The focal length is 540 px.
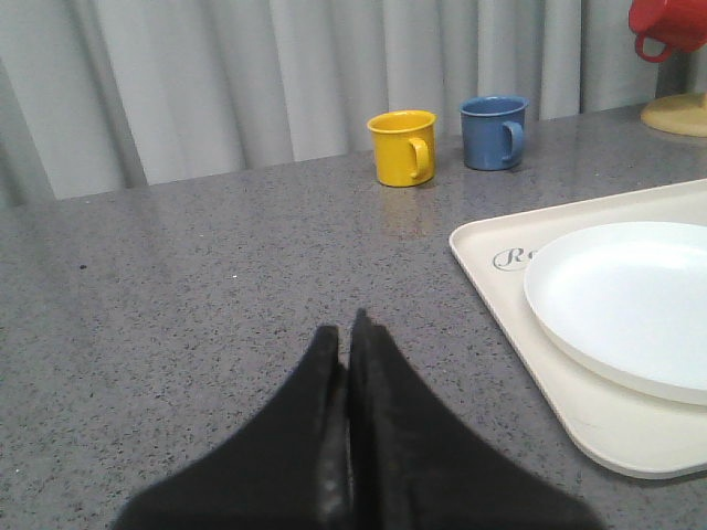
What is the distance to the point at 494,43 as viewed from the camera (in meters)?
0.693

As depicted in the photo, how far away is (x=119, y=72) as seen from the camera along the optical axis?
0.662 metres

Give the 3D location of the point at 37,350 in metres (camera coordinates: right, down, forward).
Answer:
(-0.244, 0.085, 0.420)

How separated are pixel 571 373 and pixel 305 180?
1.392 ft

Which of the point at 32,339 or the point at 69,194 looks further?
the point at 69,194

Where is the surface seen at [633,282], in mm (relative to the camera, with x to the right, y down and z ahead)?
(201, 30, 394)

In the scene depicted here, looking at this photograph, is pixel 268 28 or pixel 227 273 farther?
pixel 268 28

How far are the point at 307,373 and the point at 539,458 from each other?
22.5 centimetres

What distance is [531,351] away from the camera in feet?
1.127

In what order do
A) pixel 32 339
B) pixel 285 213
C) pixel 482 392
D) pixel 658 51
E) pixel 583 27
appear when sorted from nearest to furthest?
pixel 482 392 → pixel 32 339 → pixel 285 213 → pixel 658 51 → pixel 583 27

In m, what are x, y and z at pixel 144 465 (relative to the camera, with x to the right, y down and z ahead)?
(-0.118, 0.126, 0.307)

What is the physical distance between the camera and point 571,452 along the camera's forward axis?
27.9cm

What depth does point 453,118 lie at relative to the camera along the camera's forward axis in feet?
2.463

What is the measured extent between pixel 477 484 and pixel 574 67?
0.766 m

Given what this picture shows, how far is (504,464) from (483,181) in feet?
1.804

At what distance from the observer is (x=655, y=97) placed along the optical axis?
76.0 cm

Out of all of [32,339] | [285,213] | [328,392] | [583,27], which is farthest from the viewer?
[583,27]

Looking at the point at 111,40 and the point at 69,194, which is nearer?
the point at 111,40

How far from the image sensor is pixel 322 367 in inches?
3.91

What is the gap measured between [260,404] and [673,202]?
401 millimetres

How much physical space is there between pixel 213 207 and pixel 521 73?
1.454 ft

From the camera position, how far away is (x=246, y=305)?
0.438 m

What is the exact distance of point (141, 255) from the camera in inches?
21.35
